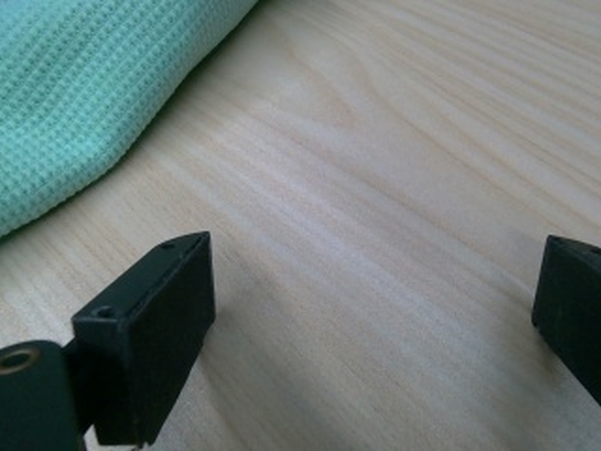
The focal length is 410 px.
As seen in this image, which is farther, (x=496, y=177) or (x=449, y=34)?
(x=449, y=34)

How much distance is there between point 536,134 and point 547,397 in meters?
0.080

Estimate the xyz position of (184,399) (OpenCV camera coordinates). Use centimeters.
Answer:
(-2.6, 4.0, 9.7)

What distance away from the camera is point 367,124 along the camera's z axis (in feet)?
0.433

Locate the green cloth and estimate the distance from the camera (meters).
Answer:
[40,104], 0.125 meters

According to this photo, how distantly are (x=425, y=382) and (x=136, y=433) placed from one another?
0.202 ft

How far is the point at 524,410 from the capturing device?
0.288 feet

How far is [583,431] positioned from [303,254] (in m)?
0.077

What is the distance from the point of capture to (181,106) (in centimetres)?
14.3

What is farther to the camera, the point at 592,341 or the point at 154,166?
the point at 154,166

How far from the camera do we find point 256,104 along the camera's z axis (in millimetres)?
140

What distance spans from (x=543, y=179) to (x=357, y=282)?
0.214 feet

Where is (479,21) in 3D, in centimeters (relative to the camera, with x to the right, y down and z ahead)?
(7.0, -8.0, 15.3)

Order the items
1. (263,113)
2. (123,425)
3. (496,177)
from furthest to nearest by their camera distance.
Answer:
(263,113) → (496,177) → (123,425)

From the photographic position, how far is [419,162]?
0.123m

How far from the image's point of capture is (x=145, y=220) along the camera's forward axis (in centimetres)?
12.2

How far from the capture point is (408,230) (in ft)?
0.368

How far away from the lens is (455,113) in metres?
0.132
